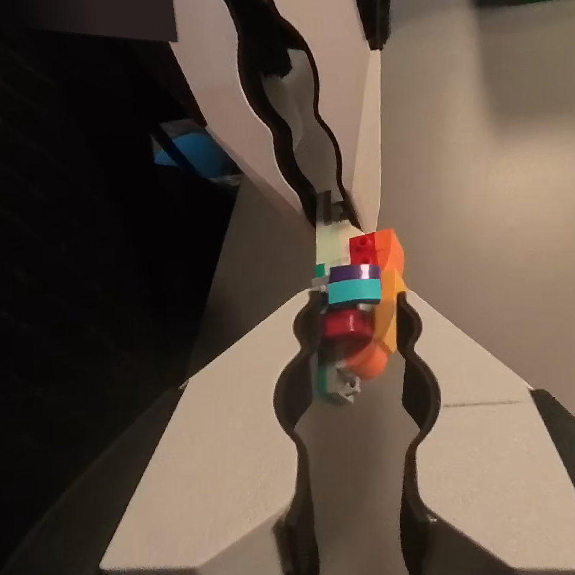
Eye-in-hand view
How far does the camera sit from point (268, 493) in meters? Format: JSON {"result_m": 0.072}
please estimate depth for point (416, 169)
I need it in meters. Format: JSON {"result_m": 0.248}
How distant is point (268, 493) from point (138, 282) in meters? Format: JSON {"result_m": 0.181}
